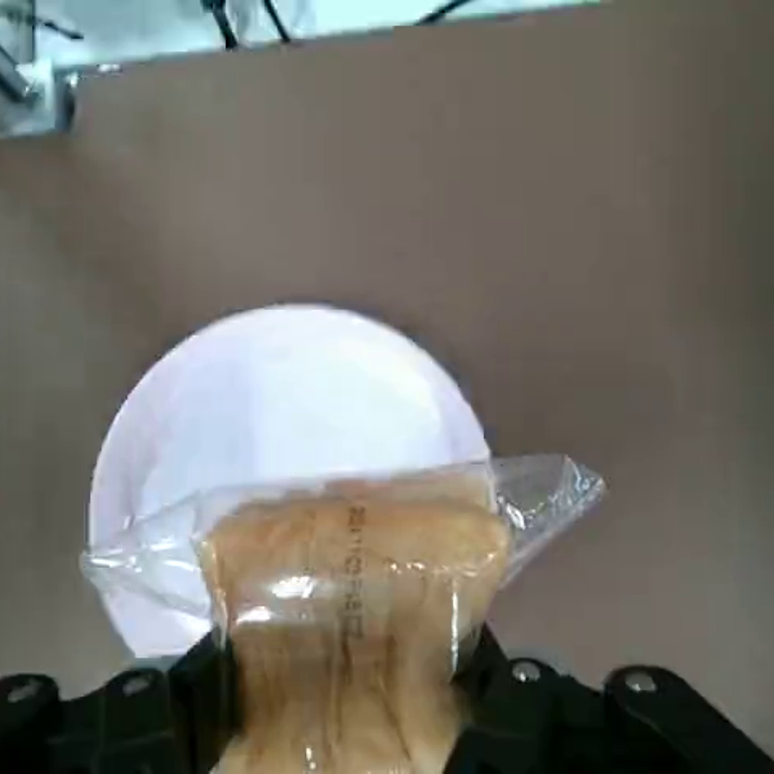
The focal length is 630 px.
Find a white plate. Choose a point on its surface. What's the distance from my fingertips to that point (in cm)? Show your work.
Where the fingertips would meet: pixel (361, 608), depth: about 15.6 cm
White plate: pixel (289, 405), depth: about 29.5 cm
Ahead = object depth - fingertip depth = 29.5 - 15.6 = 13.9 cm
Right of the fingertips: about -4.1 cm
Down from the fingertips: about -4.7 cm
Total distance = sqrt(ahead^2 + right^2 + down^2) = sqrt(13.9^2 + (-4.1)^2 + (-4.7)^2) = 15.2 cm
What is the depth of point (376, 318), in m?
0.306
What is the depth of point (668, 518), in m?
0.284
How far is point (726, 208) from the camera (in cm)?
30.5
